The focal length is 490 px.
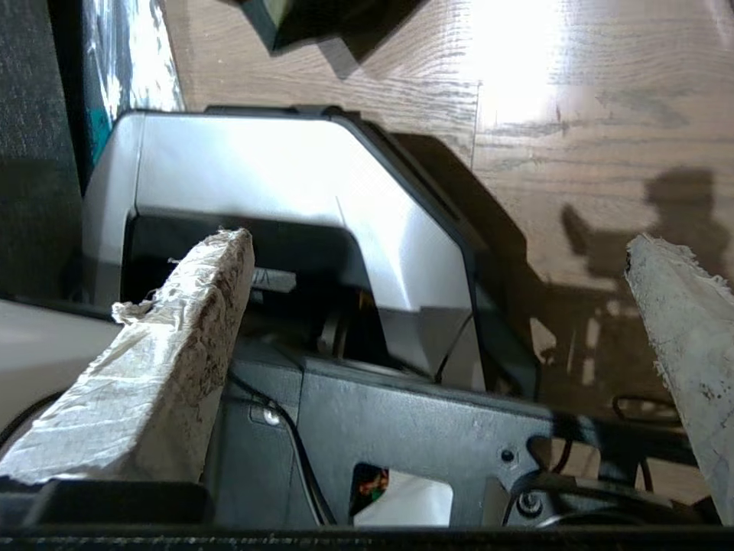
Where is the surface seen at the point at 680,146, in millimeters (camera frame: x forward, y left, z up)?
(553, -372, 153)

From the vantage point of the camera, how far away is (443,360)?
49.4 cm

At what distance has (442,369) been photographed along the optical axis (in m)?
0.498

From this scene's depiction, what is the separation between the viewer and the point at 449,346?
48.6cm

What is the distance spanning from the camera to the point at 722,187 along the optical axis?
549 millimetres

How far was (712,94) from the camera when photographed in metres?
0.525

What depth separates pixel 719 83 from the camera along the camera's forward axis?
20.43 inches

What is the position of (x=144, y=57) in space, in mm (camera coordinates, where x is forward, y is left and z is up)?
(750, 328, 323)

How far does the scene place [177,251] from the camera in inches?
23.15

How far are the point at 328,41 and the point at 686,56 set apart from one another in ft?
1.455

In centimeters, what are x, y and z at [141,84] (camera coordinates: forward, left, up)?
(76.1, 33.7, 28.6)

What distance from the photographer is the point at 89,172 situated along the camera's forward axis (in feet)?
2.540

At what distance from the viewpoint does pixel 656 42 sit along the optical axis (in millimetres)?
530
